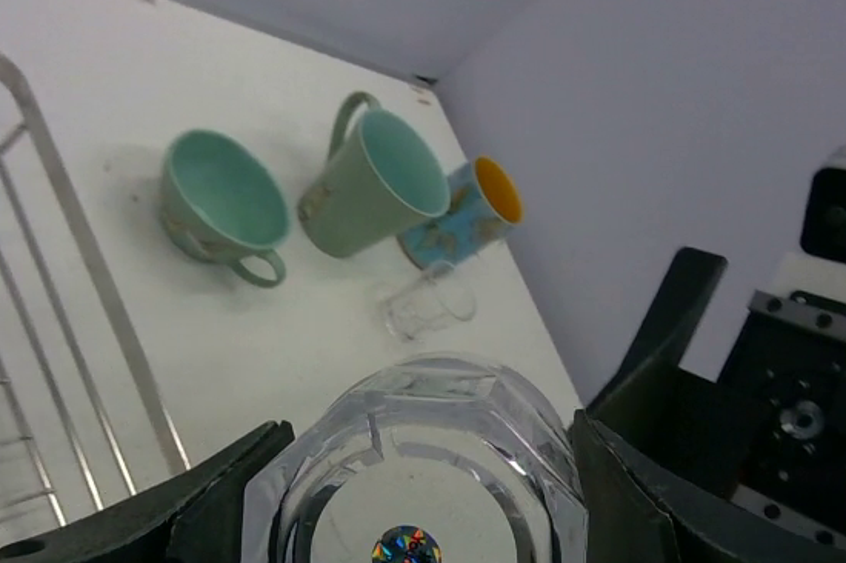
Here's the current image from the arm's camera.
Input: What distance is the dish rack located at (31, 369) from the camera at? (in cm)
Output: 32.7 centimeters from the camera.
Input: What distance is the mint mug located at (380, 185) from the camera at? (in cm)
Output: 47.9 centimeters from the camera.
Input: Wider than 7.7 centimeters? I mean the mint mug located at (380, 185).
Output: Yes.
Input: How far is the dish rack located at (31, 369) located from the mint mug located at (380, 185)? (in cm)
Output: It comes to 27.3 centimeters.
